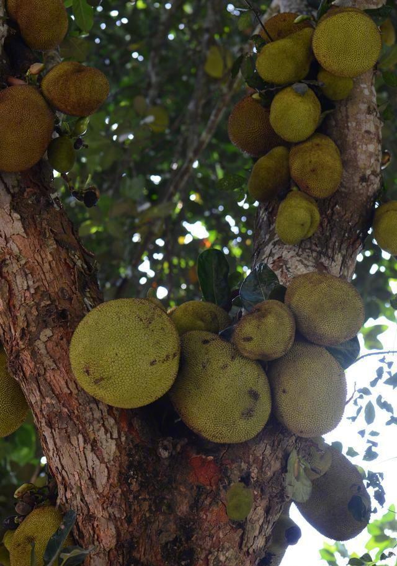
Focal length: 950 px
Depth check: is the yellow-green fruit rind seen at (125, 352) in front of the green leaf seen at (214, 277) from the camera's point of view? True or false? True
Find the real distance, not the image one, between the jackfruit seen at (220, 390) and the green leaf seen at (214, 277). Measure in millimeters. ~519 mm
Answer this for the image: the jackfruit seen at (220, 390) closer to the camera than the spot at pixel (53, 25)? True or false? True
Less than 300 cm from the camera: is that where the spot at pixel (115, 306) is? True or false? True
